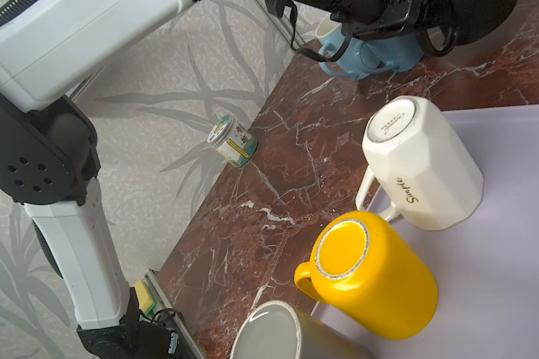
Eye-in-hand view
Query: If this photo were mirrored left to right, would the yellow mug end up on the left half?
Result: yes
Query: If you had to point to where the yellow mug is, would you point left or right of centre?
Result: right
